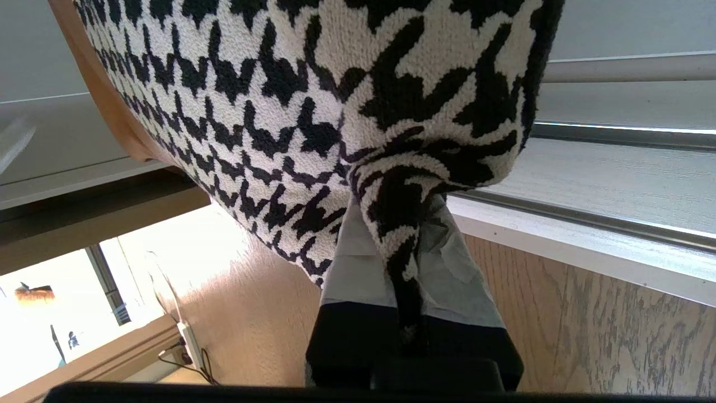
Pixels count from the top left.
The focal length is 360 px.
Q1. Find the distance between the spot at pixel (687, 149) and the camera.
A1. approx. 13.4 centimeters

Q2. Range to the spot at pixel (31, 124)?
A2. approx. 39.7 centimeters

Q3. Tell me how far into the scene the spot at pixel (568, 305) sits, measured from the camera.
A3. approx. 25.7 centimeters

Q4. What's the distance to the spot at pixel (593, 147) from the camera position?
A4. approx. 15.6 centimeters

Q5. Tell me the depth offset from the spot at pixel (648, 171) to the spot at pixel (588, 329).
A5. approx. 10.8 centimeters

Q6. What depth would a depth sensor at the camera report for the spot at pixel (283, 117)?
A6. approx. 11.6 centimeters

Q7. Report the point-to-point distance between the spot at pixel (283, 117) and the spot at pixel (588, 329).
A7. approx. 25.9 centimeters

